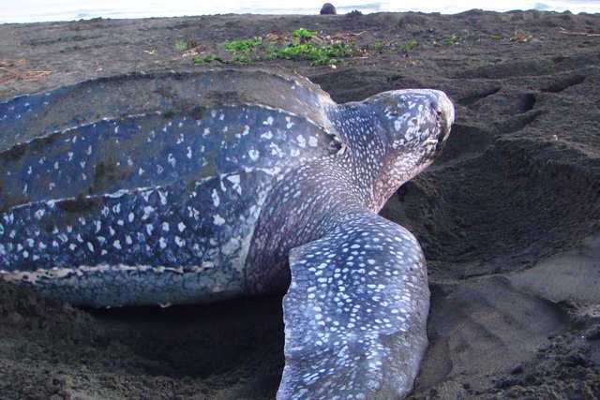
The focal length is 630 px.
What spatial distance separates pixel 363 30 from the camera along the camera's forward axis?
6516 millimetres

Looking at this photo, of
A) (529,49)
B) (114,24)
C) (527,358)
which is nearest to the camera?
(527,358)

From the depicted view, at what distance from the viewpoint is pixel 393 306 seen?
176 cm

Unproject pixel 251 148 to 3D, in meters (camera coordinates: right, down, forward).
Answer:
(-0.17, -0.18, 2.20)

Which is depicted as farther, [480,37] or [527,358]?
[480,37]

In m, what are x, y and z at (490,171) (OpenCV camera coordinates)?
(0.93, -0.14, 3.08)

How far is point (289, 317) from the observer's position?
1.77 meters

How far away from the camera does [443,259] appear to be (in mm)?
2498

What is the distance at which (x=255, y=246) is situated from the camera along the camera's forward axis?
7.22 ft

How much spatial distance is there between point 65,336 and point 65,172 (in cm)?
57

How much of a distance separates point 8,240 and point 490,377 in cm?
167

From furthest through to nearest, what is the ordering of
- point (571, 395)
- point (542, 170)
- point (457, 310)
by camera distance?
point (542, 170)
point (457, 310)
point (571, 395)

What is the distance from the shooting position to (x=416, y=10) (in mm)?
7977

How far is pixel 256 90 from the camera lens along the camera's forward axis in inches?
92.4

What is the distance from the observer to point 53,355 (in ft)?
6.33

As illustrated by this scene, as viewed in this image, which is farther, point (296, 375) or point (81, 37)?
point (81, 37)

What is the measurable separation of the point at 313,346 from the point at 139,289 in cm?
80

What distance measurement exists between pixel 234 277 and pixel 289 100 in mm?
691

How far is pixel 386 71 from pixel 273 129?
2480 millimetres

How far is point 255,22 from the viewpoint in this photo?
749cm

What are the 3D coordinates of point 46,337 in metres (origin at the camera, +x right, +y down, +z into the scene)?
(-0.81, 0.44, 2.03)

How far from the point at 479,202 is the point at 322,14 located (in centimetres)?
564

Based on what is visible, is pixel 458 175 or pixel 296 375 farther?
pixel 458 175
